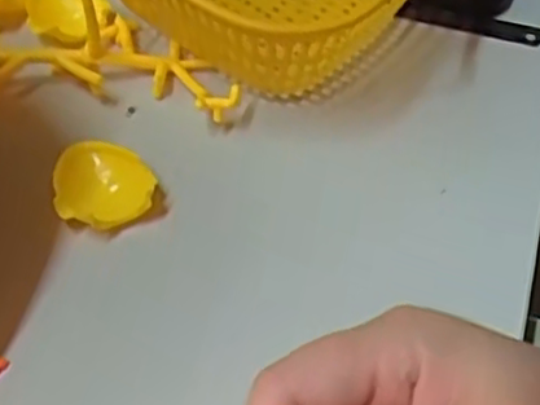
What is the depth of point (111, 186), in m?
0.347
